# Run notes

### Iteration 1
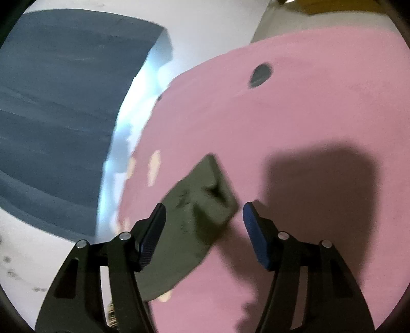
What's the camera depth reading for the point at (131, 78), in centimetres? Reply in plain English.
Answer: That's 64.8 centimetres.
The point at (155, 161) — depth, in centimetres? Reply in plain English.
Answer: I'd say 44.4 centimetres.
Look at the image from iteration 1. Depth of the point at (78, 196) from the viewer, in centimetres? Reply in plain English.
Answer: It's roughly 70.2 centimetres from the lens.

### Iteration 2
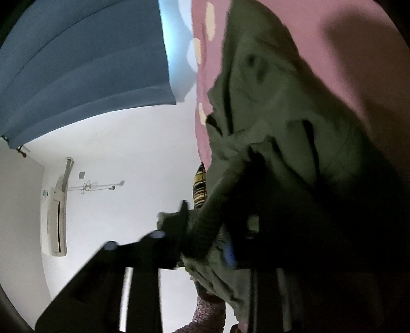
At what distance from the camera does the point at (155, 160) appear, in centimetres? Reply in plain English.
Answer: I'd say 142.2 centimetres.
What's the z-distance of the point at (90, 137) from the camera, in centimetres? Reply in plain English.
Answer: The depth is 114.3 centimetres.
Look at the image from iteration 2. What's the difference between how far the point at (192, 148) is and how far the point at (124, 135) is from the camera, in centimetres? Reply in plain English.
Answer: It's 27.8 centimetres farther away.

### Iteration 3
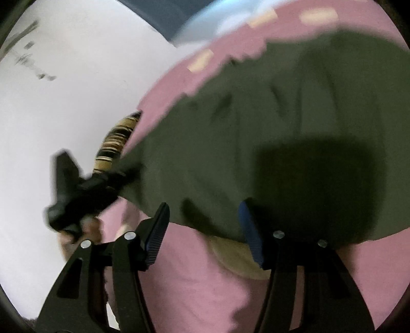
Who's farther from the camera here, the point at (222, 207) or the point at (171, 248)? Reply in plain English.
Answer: Looks like the point at (171, 248).
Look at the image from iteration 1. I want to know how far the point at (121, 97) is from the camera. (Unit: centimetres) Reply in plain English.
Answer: It's roughly 67.8 centimetres from the lens.
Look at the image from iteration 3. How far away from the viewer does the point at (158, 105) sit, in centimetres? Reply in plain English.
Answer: 51.8 centimetres from the camera.

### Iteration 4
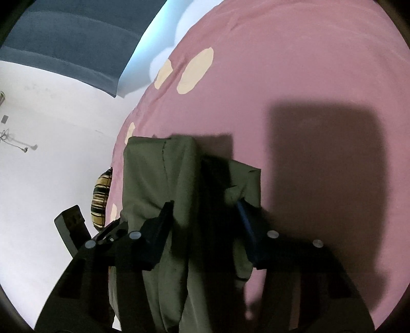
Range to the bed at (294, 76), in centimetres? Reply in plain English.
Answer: Its depth is about 9.4 centimetres.
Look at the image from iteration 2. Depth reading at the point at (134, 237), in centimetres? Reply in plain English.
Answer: I'd estimate 114.1 centimetres.
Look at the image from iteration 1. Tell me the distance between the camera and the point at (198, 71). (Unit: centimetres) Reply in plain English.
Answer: About 39.2 centimetres from the camera.
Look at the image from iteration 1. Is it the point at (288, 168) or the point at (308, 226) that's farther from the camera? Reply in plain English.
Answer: Farther: the point at (288, 168)
